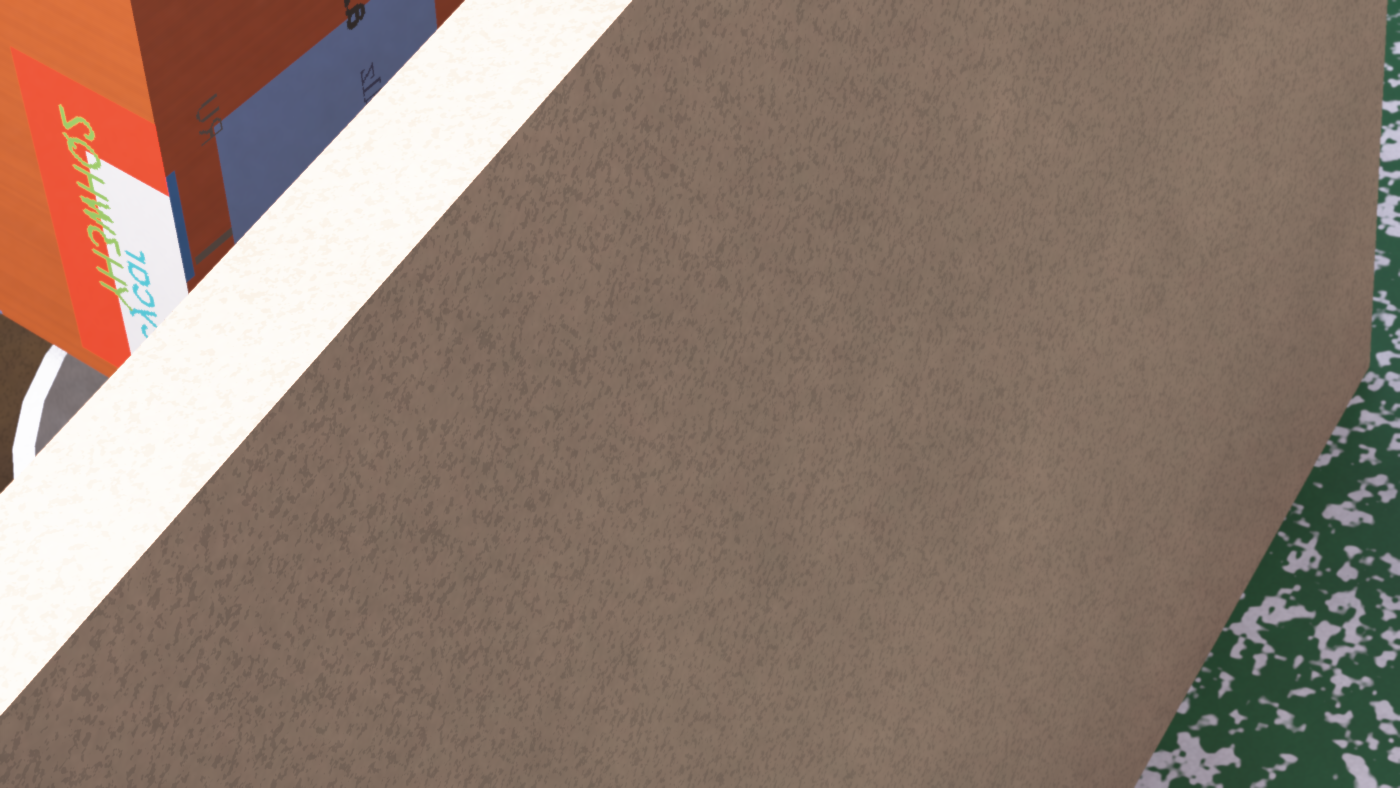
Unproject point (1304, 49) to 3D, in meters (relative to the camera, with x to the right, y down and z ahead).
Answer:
(0.088, -0.050, 0.418)

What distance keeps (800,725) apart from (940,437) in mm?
38

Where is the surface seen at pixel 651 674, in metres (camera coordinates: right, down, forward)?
(-0.005, 0.028, 0.283)

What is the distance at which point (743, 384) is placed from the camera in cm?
28.3

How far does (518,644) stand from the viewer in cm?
25.7

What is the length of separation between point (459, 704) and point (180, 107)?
0.067 m

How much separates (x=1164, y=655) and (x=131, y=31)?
0.751ft

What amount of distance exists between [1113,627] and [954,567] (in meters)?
0.072

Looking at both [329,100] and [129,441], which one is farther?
[329,100]

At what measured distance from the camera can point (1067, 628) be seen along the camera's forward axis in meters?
0.396

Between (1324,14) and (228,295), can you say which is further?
(1324,14)

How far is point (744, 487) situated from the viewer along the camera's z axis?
290mm

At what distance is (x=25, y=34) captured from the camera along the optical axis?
278 mm

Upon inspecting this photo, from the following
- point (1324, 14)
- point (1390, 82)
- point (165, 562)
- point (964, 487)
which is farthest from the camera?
point (1390, 82)

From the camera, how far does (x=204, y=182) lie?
0.932ft

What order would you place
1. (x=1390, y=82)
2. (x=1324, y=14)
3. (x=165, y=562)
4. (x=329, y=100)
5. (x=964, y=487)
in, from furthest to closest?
1. (x=1390, y=82)
2. (x=1324, y=14)
3. (x=964, y=487)
4. (x=329, y=100)
5. (x=165, y=562)

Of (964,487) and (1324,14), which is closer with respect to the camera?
(964,487)

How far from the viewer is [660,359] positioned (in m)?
0.266

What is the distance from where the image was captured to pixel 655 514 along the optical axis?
0.274 m

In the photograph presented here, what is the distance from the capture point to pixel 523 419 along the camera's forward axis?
0.246 meters

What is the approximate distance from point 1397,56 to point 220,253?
13.19 inches

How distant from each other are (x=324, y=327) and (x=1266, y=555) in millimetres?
290

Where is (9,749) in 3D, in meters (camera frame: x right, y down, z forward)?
(-0.047, 0.024, 0.197)
